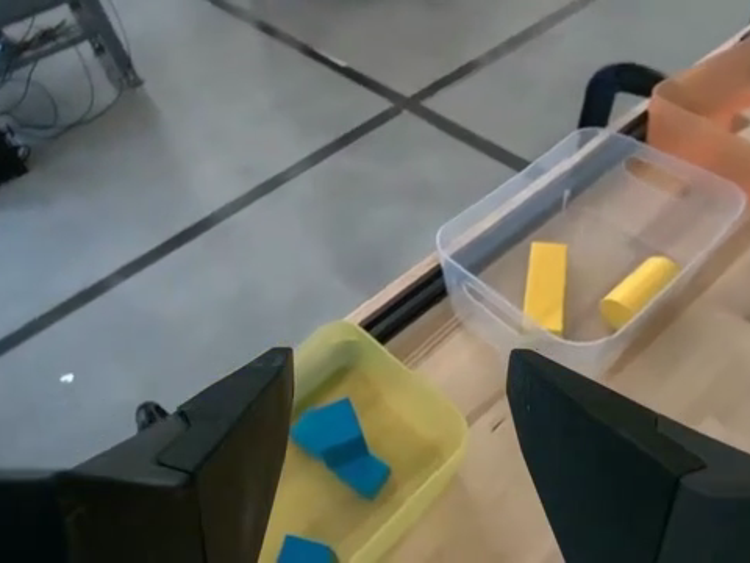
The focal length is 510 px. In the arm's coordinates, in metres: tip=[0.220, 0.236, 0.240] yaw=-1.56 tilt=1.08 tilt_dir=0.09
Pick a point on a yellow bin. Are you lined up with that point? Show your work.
Yellow bin: at (414, 424)
Spot straight below the gripper: below the picture
Error right in the picture ≈ -0.013 m
Error up in the picture ≈ 0.107 m
Picture right, in the arm's axes = (cos(yaw), sin(yaw)) = (cos(-1.56), sin(-1.56)) = (0.011, -1.000)
Picture up, in the arm's axes = (-sin(yaw), cos(yaw)) = (1.000, 0.011)
Move = error right × picture right + error up × picture up = -0.013 × (0.011, -1.000) + 0.107 × (1.000, 0.011) = (0.107, 0.014) m
Goal = tip + move = (0.220, 0.236) + (0.107, 0.014) = (0.327, 0.250) m
Length of the move = √(0.107² + 0.014²) = 0.108 m
Lined up (within 0.02 m)? 0.108 ≥ 0.02, so no
